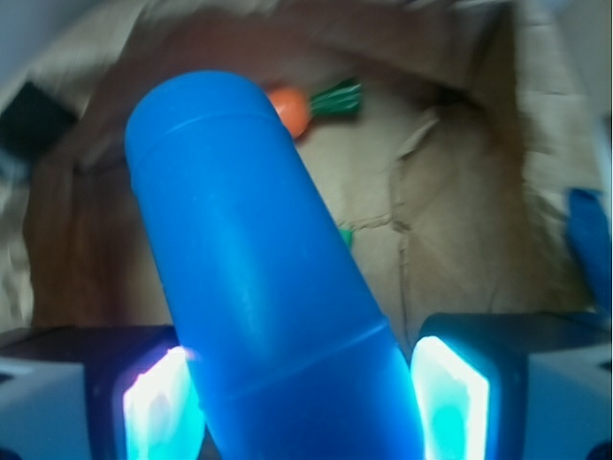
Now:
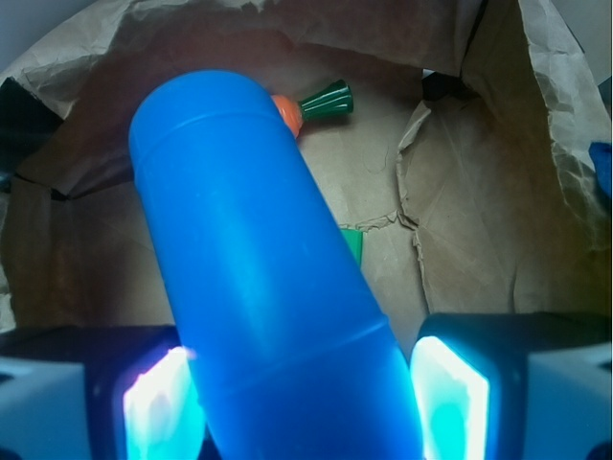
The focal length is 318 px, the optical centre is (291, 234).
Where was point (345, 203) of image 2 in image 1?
[343, 200]
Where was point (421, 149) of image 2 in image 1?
[423, 155]
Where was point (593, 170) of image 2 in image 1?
[567, 214]
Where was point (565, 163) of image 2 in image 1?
[539, 203]
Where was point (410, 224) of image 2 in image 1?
[401, 228]
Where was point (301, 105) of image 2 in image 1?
[311, 100]
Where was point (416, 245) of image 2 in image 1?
[402, 250]
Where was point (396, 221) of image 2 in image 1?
[388, 223]
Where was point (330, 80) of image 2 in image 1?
[344, 77]
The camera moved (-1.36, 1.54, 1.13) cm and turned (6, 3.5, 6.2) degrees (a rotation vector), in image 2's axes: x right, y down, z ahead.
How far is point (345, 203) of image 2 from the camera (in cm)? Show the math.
In image 1: (343, 200)
Lens distortion: small
Without the rotation = (343, 200) rotated by (-6, -3.5, -6.2) degrees = (321, 229)
Shift in y = 229 - 203 = 26 px
Pixels from centre = 229 - 234 = -5 px
Depth = (focal length · move down - pixels from centre · move ahead) / shift = (318 · 1.54 - (-5) · 1.13) / 26 = (489.72 - (-5.65)) / 26 = 495.37 / 26 = 19.1 cm
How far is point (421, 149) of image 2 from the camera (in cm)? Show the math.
In image 1: (423, 155)
Lens distortion: small
Without the rotation = (423, 155) rotated by (-6, -3.5, -6.2) degrees = (391, 179)
Shift in x = 391 - 421 = -30 px
Pixels from centre = 391 - 291 = 100 px
Depth = (focal length · move right - pixels from centre · move ahead) / shift = (318 · (-1.36) - 100 · 1.13) / (-30) = (-432.48 - 113) / (-30) = -545.48 / (-30) = 18.2 cm
